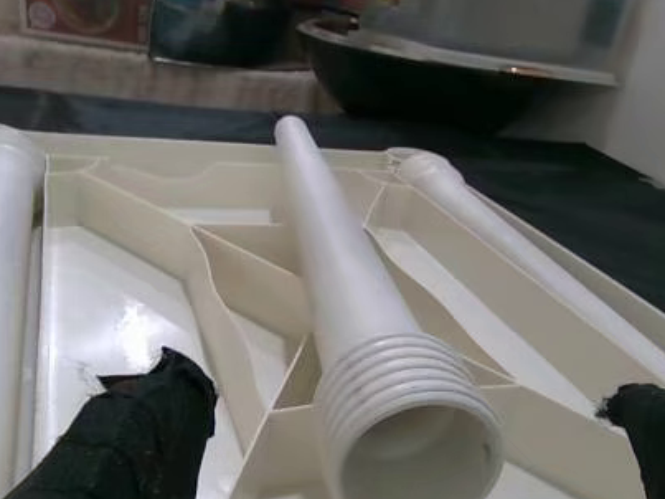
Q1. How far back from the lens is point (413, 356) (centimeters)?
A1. Roughly 16.5 centimeters.

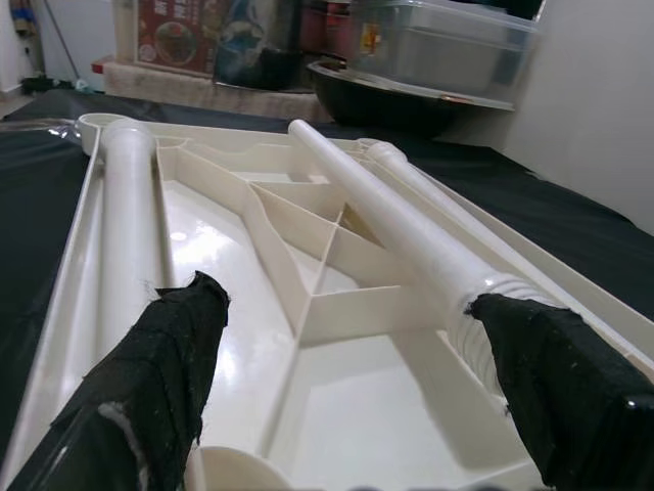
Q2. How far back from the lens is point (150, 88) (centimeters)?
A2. Roughly 98.9 centimeters.

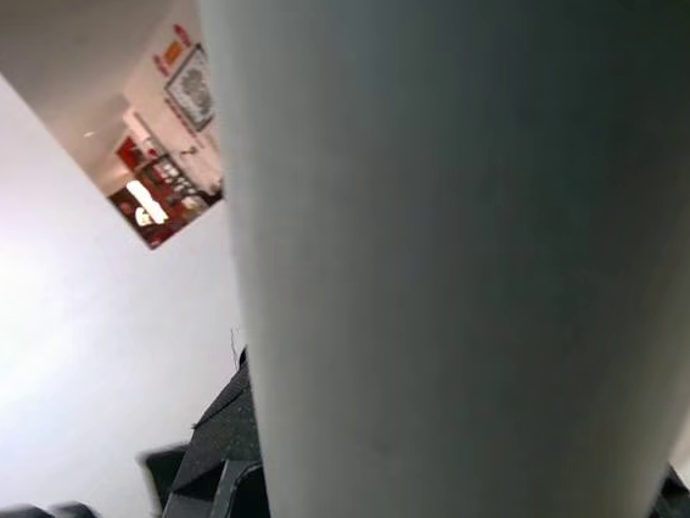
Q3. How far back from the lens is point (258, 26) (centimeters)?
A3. Roughly 4.3 centimeters.

